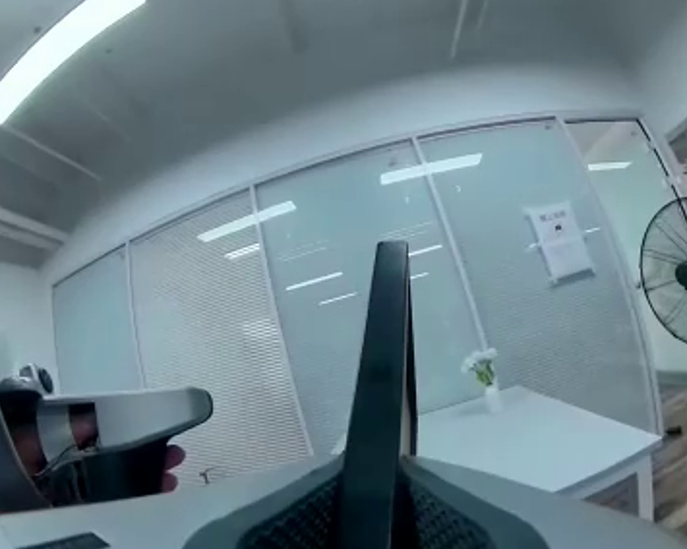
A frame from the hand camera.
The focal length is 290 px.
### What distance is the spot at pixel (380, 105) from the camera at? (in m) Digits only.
1.946

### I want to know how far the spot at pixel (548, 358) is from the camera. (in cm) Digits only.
138.3

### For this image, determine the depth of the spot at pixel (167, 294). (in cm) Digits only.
186.4

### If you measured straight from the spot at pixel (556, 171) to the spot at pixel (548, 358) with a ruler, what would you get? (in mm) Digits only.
1241

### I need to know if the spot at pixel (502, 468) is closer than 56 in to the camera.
yes

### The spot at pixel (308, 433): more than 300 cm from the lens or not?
no

